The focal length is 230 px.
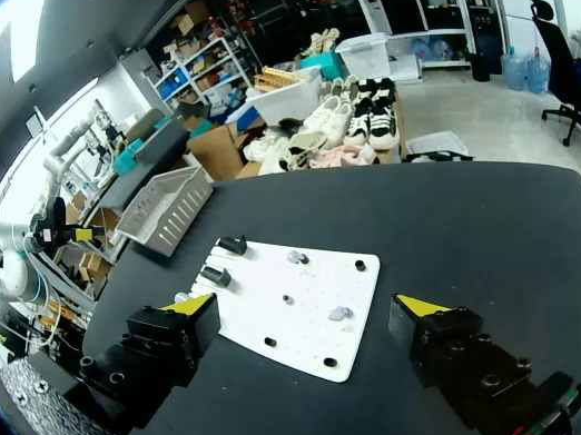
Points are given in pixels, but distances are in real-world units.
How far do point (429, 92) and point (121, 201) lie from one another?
110.62 inches

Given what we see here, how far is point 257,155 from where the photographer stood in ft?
3.568

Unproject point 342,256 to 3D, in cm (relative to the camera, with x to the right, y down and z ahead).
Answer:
(6.7, 5.1, 29.7)

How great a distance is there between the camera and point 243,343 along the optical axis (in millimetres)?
277

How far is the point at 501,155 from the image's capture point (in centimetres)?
104.4

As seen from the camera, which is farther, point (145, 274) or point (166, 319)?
point (145, 274)

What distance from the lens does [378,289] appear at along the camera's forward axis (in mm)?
253

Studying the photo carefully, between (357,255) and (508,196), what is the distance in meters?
0.244

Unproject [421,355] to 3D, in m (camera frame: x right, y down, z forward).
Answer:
(0.047, 0.052, 0.066)

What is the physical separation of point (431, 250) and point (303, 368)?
0.206 meters

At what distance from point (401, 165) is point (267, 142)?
825 millimetres

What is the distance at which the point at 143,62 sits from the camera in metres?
3.575

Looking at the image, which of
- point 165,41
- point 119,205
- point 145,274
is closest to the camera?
point 145,274

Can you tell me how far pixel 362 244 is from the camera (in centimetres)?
30.4

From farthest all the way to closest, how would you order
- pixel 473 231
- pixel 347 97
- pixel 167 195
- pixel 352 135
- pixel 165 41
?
pixel 165 41 → pixel 347 97 → pixel 352 135 → pixel 167 195 → pixel 473 231

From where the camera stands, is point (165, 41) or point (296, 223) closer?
point (296, 223)

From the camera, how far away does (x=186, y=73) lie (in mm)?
3290

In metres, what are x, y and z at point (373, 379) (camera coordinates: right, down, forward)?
(0.082, 0.170, 0.190)

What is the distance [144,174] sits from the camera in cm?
126.7

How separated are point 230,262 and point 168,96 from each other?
490.0 centimetres

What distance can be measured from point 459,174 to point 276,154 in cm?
80.6

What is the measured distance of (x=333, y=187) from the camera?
40.2cm

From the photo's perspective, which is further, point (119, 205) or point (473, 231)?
point (119, 205)
